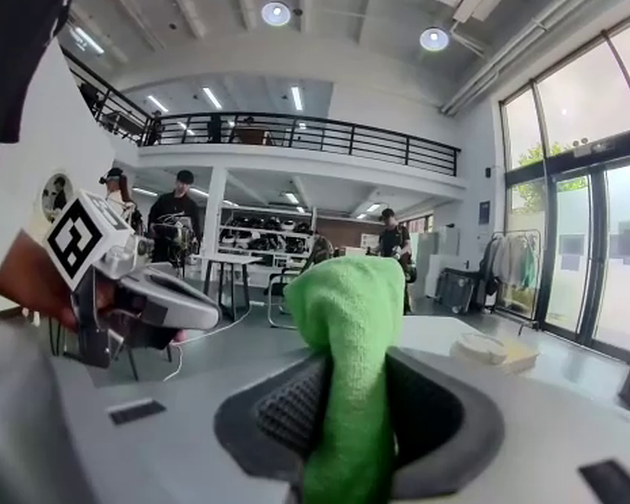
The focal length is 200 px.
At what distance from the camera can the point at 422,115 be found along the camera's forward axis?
381.9 cm

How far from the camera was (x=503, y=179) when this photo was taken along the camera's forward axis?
2.623 metres

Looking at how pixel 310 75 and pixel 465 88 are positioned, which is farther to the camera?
pixel 310 75

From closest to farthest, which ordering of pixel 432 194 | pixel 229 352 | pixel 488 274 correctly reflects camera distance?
pixel 229 352 < pixel 488 274 < pixel 432 194

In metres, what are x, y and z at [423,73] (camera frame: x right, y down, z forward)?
(2.440, -4.447, 3.560)

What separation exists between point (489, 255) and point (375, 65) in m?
4.891

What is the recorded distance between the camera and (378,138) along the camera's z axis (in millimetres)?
3883

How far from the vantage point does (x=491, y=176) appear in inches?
108.96

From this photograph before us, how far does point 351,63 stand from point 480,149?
3.567 meters

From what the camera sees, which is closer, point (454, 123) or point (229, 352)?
point (229, 352)

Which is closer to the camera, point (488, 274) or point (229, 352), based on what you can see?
point (229, 352)

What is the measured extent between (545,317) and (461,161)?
3.671 meters

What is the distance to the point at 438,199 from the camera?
14.611 feet

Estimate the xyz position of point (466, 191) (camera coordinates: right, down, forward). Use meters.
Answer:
(3.184, -1.306, 3.494)

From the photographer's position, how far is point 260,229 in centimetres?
404.5

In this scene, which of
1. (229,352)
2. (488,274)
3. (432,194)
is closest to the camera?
(229,352)

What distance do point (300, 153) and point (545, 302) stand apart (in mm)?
4849

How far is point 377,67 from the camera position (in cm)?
366.0

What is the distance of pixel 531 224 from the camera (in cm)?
210.1

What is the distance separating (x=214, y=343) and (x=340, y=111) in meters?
4.702

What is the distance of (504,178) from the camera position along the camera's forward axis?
2.619m

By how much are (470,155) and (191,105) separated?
8653mm

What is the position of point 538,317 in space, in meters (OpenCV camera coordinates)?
(3.178, 1.031, 1.822)
